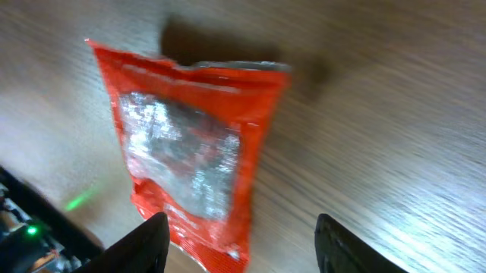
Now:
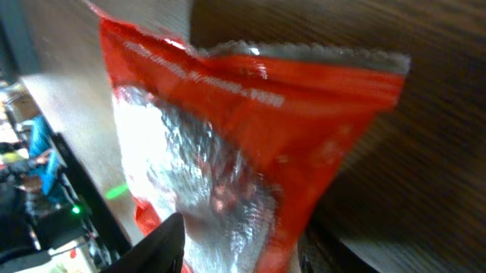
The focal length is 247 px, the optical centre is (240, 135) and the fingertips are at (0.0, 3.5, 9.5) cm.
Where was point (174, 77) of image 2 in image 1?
[166, 84]
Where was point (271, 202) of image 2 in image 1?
[238, 144]
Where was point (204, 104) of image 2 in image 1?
[191, 97]
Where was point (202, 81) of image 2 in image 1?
[186, 84]
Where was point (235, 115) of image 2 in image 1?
[212, 101]
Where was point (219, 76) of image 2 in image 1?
[197, 80]
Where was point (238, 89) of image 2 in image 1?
[211, 86]
